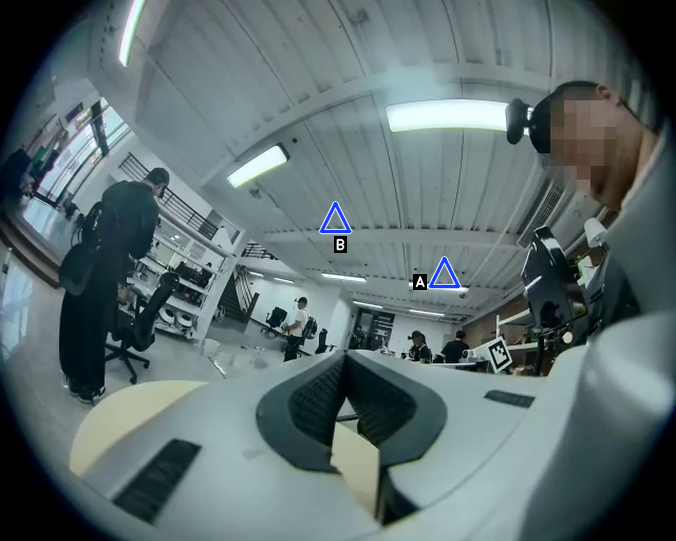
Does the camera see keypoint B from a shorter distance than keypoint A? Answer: Yes.
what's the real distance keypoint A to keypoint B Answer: 2.54 meters.
